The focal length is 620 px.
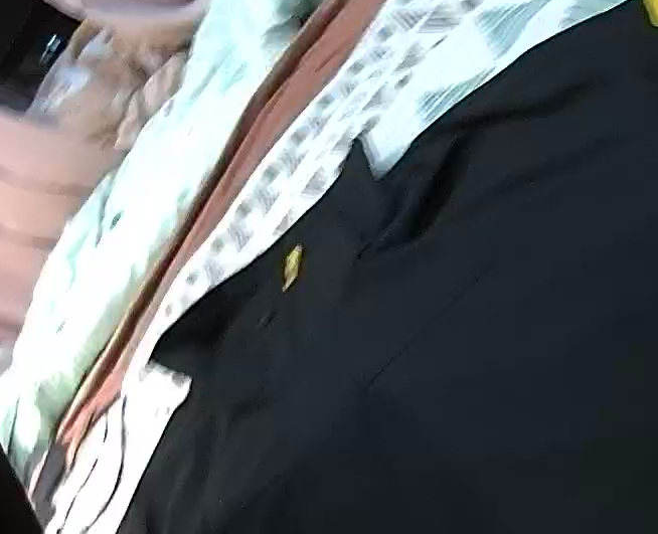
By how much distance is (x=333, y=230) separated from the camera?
1.350 feet

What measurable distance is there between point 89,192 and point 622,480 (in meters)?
1.302

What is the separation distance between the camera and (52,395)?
37.00 inches

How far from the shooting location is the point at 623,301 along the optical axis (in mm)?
192

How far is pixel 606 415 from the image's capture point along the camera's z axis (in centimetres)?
17.3

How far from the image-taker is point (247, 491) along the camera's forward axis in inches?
12.74

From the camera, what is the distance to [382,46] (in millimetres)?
543

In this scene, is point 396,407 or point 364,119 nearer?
point 396,407

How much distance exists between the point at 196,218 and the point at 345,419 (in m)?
0.557

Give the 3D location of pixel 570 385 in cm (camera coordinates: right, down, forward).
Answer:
(8.0, 3.6, 19.1)

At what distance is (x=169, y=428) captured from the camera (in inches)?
18.15

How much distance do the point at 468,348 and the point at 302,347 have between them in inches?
5.43

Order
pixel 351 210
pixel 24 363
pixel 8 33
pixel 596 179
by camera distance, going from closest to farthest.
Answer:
pixel 596 179, pixel 351 210, pixel 24 363, pixel 8 33

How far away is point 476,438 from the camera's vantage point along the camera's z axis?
0.212 meters

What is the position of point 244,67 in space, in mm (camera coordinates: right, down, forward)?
(-118, -296, 872)

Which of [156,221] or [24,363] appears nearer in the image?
[156,221]

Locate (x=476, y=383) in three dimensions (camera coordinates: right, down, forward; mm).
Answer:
(56, 43, 229)

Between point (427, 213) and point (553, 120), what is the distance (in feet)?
0.282

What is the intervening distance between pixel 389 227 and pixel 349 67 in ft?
0.976

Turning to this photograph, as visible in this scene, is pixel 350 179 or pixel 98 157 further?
pixel 98 157

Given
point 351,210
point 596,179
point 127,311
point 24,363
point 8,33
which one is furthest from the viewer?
point 8,33

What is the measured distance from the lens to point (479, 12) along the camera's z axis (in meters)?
0.428

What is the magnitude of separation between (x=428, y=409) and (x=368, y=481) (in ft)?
0.130
